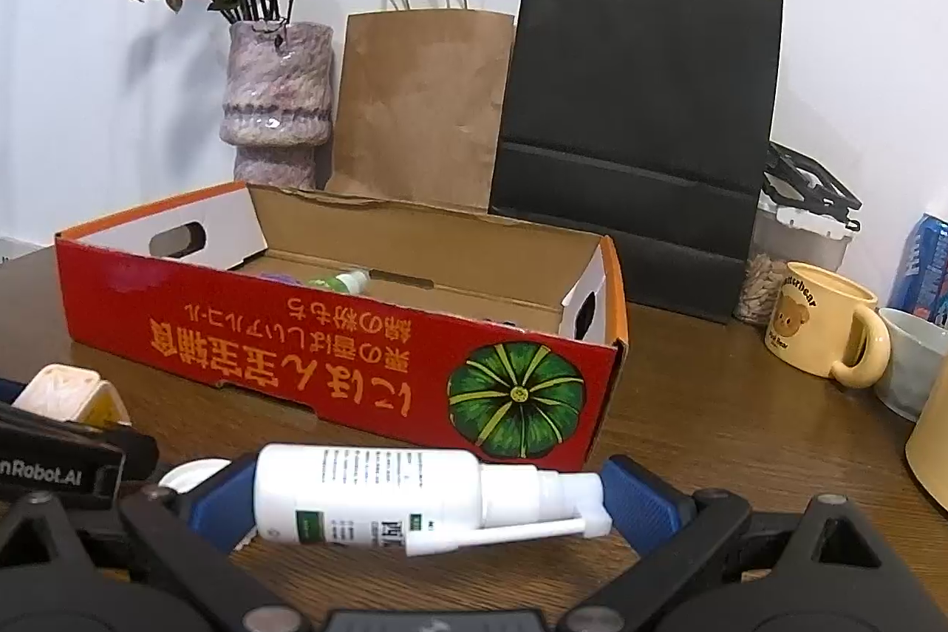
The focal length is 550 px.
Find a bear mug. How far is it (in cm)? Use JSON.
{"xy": [826, 330], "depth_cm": 37.3}
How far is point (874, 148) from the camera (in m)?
0.46
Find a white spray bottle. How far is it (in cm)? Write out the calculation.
Position in the image: (404, 496)
Edges: (431, 554), (435, 449)
Size in the image = √((435 - 431)² + (554 - 449)²) = 105 px
Physical size ≈ 2.6 cm
Depth = focal length · physical size / size in the image = 550 · 2.6 / 105 = 13.6 cm
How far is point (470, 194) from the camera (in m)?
0.56
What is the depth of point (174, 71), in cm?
70.8
